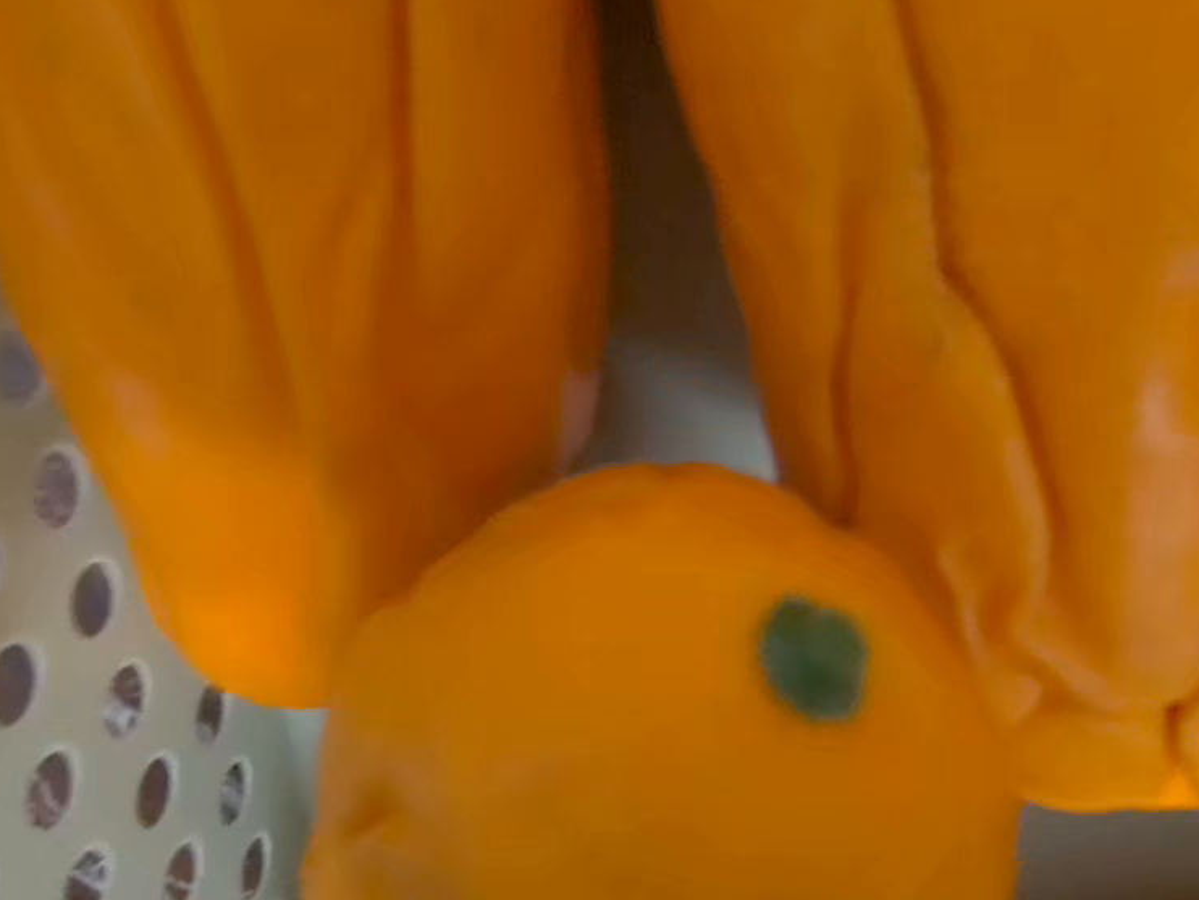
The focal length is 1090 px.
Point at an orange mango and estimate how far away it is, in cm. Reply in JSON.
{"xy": [647, 847], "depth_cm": 7.0}
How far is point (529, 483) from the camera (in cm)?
10.2
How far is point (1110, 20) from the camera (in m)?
0.073
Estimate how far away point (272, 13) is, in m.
0.076
